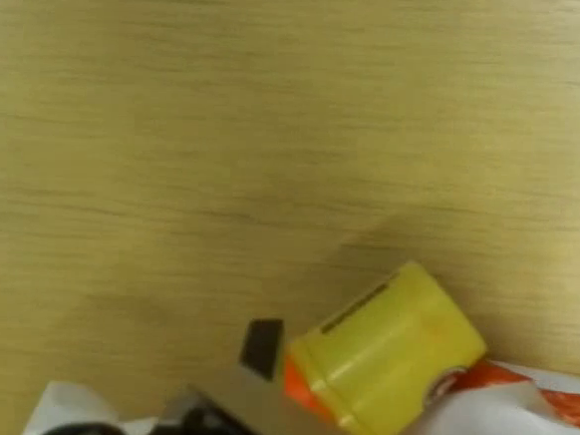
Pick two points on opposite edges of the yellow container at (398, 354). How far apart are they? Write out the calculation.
Real size ≈ 3.8 cm
Edge pixels: (343, 312), (424, 410)
Size in pixels = sqrt((424 - 343)^2 + (410 - 312)^2) = 127 px
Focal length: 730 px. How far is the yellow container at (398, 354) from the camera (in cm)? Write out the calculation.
Depth = focal length * real size / size in pixels = 730 * 3.8 / 127 = 21.8 cm
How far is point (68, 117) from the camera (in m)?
0.26
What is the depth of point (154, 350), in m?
0.26
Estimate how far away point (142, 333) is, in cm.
26.1
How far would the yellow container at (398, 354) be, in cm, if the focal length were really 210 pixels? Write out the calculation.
Depth = focal length * real size / size in pixels = 210 * 3.8 / 127 = 6.3 cm
